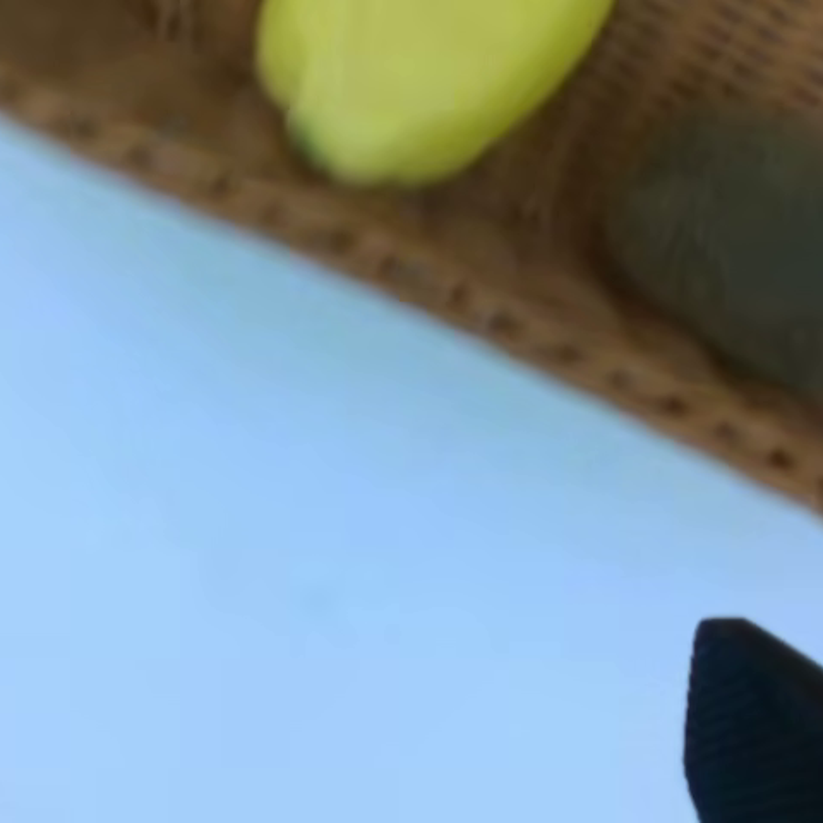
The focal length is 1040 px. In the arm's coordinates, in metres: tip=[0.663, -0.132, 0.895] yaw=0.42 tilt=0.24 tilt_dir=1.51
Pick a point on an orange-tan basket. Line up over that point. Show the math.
Orange-tan basket: at (143, 84)
Going straight down, the gripper lands at: (209, 405)
Error right in the picture ≈ -0.017 m
Error up in the picture ≈ 0.081 m
Picture right, in the arm's axes = (cos(yaw), sin(yaw)) = (cos(0.42), sin(0.42)) = (0.913, 0.408)
Picture up, in the arm's axes = (-sin(yaw), cos(yaw)) = (-0.408, 0.913)
Move = error right × picture right + error up × picture up = -0.017 × (0.913, 0.408) + 0.081 × (-0.408, 0.913) = (-0.049, 0.067) m
Goal = tip + move = (0.663, -0.132) + (-0.049, 0.067) = (0.614, -0.065) m
Length of the move = √((-0.049)² + 0.067²) = 0.083 m
Lined up already (within 0.02 m)? 0.083 ≥ 0.02, so no
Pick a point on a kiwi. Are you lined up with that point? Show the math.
Kiwi: at (722, 222)
Going straight down, the gripper lands at: (209, 405)
Error right in the picture ≈ 0.119 m
Error up in the picture ≈ 0.052 m
Picture right, in the arm's axes = (cos(yaw), sin(yaw)) = (cos(0.42), sin(0.42)) = (0.913, 0.408)
Picture up, in the arm's axes = (-sin(yaw), cos(yaw)) = (-0.408, 0.913)
Move = error right × picture right + error up × picture up = 0.119 × (0.913, 0.408) + 0.052 × (-0.408, 0.913) = (0.087, 0.096) m
Goal = tip + move = (0.663, -0.132) + (0.087, 0.096) = (0.750, -0.036) m
Length of the move = √(0.087² + 0.096²) = 0.130 m
Lined up (within 0.02 m)? 0.130 ≥ 0.02, so no
